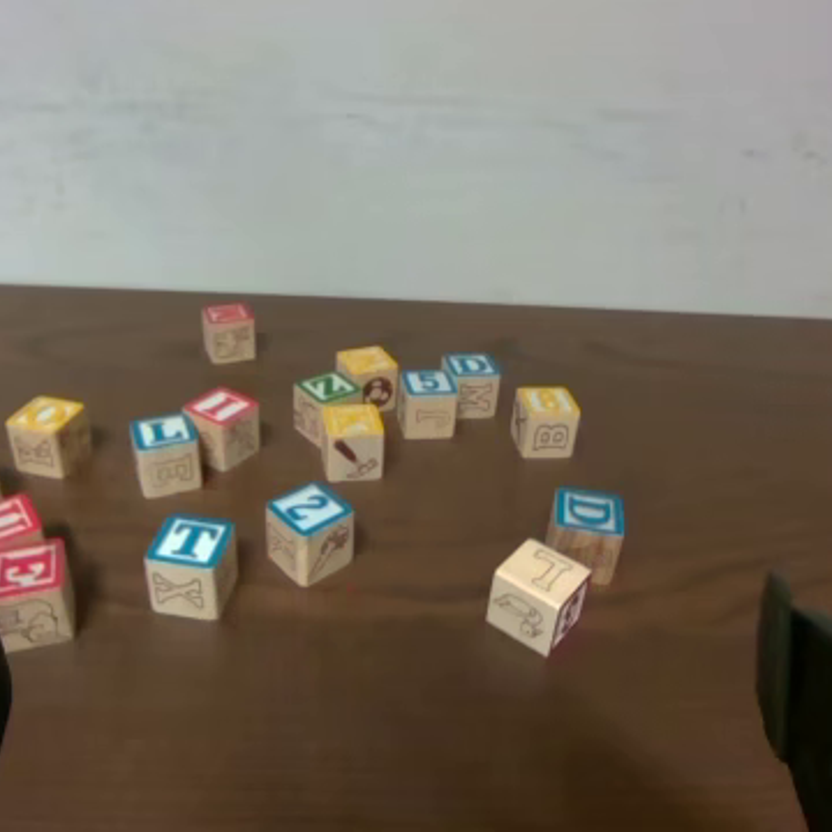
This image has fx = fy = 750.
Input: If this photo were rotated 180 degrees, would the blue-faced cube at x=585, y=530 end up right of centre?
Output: no
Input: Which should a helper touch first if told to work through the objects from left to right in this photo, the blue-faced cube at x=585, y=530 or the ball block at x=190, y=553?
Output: the ball block
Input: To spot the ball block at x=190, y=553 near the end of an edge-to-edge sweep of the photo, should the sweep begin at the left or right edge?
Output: right
